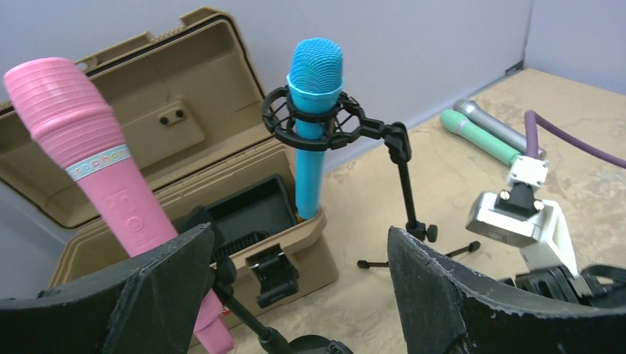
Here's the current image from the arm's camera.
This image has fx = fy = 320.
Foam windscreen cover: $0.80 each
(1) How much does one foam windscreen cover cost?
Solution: One foam windscreen cover costs $0.80.
(2) The surface at (514, 196) is how far from the camera in centimetres? Digits only.
Solution: 20.5
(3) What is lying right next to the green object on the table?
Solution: A grey microphone is lying next to it.
(4) Can you tell me which is farther away, the surface at (101, 103) or the surface at (298, 167)?
Solution: surface at (298, 167)
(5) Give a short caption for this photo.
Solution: Colourful microphones around an open case
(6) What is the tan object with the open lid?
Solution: A hard carrying case
(7) How far into the scene is the pink microphone at pixel (96, 169), counting from the camera in centimetres? Digits only.
Solution: 19.4
(8) Would you say the surface at (135, 200) or the surface at (463, 68) is farther from the camera?
Solution: surface at (463, 68)
